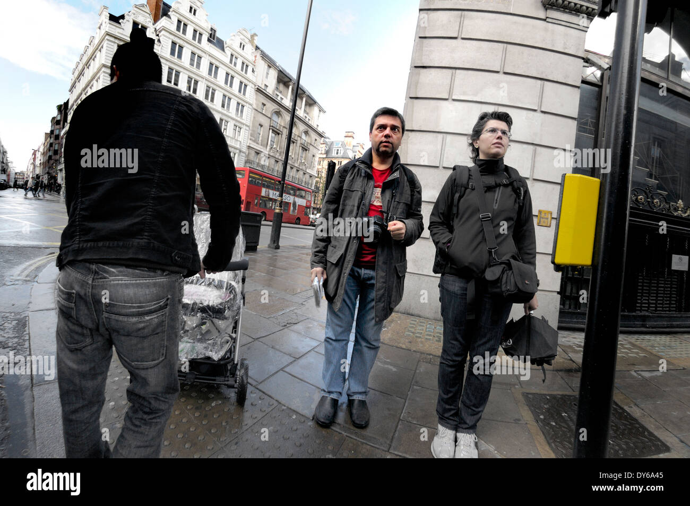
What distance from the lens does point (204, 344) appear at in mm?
2271

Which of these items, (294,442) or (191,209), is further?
(294,442)

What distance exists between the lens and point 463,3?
5.16 meters

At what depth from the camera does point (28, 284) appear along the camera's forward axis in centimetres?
443

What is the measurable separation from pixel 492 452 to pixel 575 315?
450 centimetres

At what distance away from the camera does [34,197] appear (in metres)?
28.6

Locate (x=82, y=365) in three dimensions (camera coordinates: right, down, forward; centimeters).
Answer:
(-107, 46, 123)

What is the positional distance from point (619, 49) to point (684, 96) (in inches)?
322

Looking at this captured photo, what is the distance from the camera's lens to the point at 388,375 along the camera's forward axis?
3.14 meters

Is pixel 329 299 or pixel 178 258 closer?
pixel 178 258

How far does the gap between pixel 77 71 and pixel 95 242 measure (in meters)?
79.8

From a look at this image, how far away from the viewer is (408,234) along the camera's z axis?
7.34 ft

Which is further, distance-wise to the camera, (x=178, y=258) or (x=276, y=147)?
(x=276, y=147)

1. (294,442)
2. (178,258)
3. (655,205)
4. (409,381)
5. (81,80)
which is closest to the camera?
(178,258)

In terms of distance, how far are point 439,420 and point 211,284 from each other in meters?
2.06

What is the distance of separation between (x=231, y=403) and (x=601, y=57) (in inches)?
348

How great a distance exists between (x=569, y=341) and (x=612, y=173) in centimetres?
412

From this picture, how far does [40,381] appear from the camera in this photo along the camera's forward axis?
2.35m

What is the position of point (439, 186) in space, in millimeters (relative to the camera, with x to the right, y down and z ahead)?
(1634, -1151, 5215)

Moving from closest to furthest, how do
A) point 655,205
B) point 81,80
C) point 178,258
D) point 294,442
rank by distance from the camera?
point 178,258 < point 294,442 < point 655,205 < point 81,80

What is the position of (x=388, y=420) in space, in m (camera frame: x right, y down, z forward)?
(0.35, 1.34, 2.41)

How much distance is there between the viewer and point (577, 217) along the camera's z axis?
1839 millimetres
